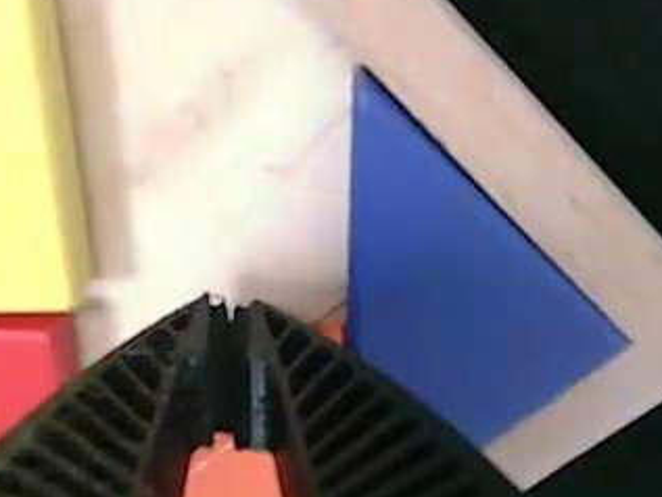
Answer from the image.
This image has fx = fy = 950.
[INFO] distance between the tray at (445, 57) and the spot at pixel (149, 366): 50 mm.
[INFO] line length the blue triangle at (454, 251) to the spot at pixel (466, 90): 19 mm.
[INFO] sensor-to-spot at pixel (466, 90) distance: 106 mm.
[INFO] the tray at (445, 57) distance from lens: 104 mm.
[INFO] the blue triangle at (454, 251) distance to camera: 112 mm.
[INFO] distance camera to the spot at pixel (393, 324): 117 mm.
